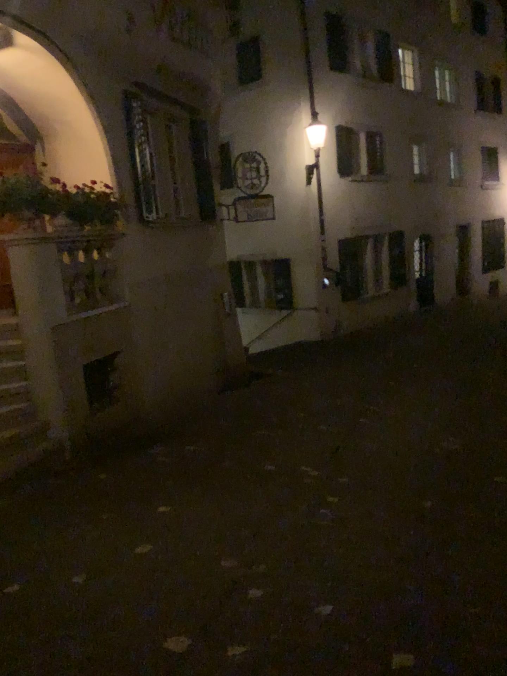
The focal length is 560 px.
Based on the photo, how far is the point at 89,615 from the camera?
2.91 meters

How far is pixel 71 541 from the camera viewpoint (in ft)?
12.3

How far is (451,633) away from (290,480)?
234 cm

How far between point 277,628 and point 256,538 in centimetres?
104

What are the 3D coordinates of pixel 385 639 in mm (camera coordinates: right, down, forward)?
(616, 1427, 2582)

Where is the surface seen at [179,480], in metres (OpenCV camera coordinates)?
(-0.64, 1.32, 4.92)

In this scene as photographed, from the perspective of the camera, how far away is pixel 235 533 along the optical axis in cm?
386

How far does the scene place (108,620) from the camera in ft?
9.37

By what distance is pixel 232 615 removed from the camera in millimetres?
2869

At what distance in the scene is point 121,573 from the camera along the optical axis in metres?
3.34

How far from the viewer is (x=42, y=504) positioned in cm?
439

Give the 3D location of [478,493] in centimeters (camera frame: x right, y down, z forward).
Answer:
(172, 125, 426)

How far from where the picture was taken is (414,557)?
3348mm

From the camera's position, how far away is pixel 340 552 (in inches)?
137
